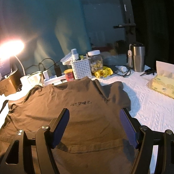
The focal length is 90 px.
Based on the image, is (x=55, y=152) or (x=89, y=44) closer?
(x=55, y=152)

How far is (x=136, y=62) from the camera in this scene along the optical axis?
0.453 metres

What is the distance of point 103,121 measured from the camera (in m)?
0.241

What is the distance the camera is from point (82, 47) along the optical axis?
505 mm

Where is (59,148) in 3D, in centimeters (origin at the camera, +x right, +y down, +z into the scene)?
(-7.0, 14.7, 18.2)

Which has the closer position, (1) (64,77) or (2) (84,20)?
(2) (84,20)

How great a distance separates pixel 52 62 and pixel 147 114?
57.2 cm

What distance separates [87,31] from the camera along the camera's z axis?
44.3 cm

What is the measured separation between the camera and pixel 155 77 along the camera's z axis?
11.56 inches

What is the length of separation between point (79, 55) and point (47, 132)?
0.511 m

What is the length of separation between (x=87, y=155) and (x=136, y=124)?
14.9 centimetres

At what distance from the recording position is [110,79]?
0.457m

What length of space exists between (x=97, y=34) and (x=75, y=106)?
0.484 metres

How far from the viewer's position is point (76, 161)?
5.96 inches

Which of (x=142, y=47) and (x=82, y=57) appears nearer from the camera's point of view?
(x=142, y=47)

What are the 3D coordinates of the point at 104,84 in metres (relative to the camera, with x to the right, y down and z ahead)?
(0.081, -0.011, 0.426)

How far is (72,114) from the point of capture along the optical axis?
11.35 inches
